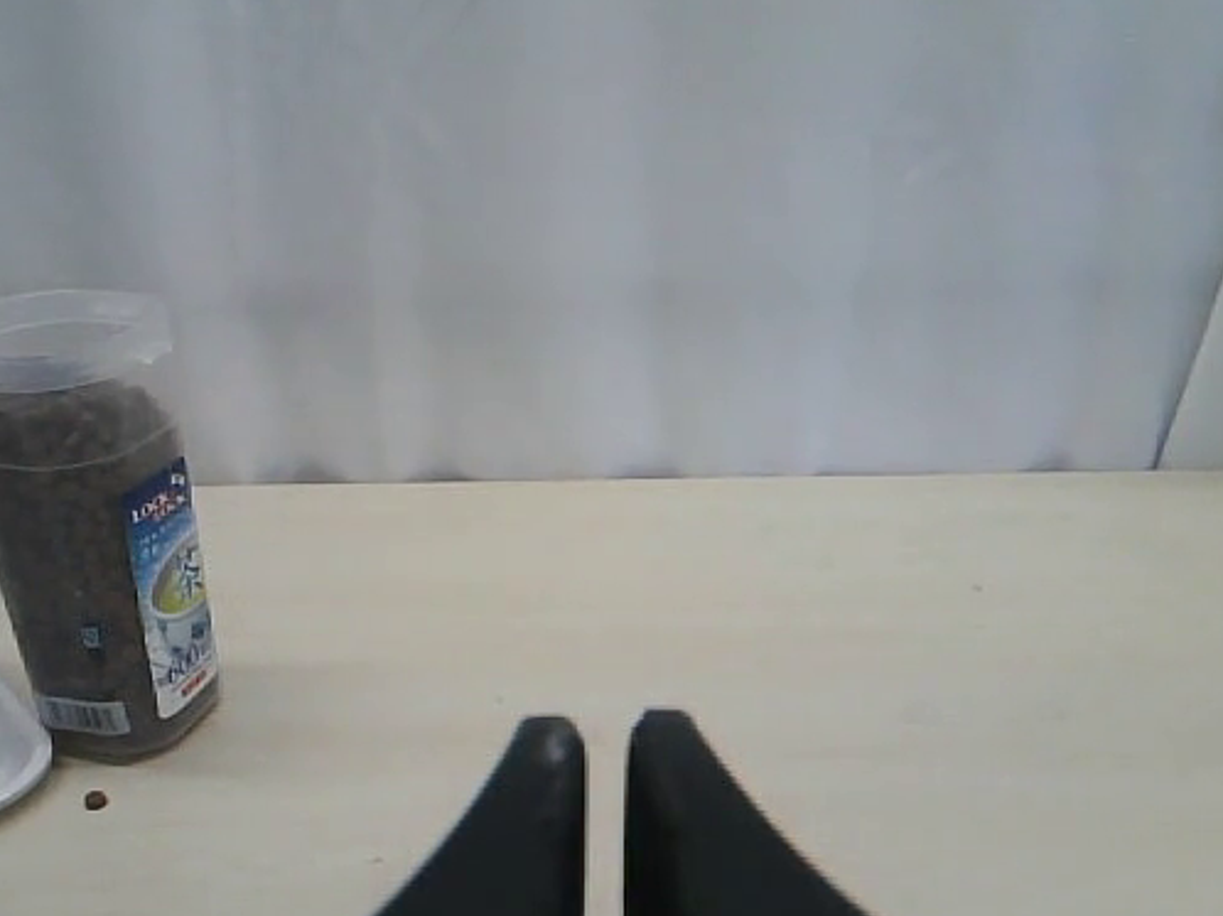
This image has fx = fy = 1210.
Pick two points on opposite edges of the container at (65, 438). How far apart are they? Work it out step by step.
Physical size ≈ 18.0 cm
Edge pixels: (45, 294), (112, 761)
Apparent size = √((112 − 45)² + (761 − 294)²) = 472 px
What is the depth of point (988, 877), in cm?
41.2
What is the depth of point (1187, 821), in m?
0.437
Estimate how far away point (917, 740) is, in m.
0.481
